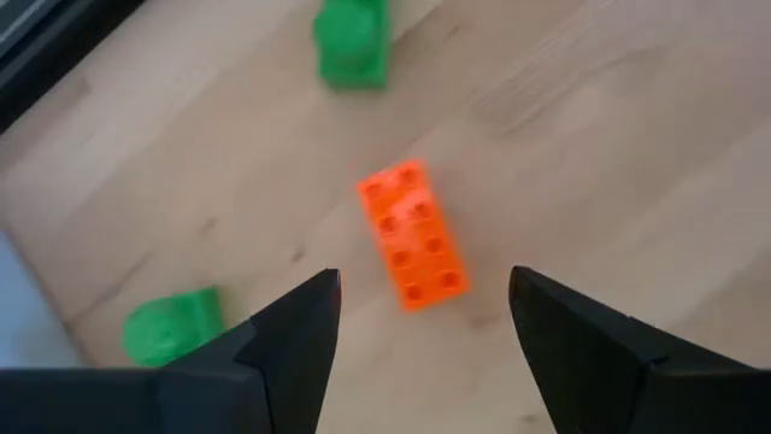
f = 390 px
In the image, the orange block near (416, 245) is, relative to the green block near (172, 324), on the right.
The orange block near (416, 245) is the target; the vertical direction the green block near (172, 324) needs to travel in the image is up.
